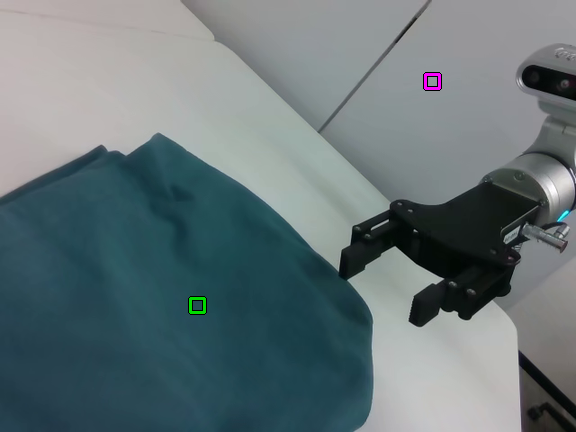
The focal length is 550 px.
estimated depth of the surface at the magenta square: 74.8 centimetres.
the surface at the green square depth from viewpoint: 32.6 centimetres.
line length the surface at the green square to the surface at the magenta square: 54.7 centimetres.
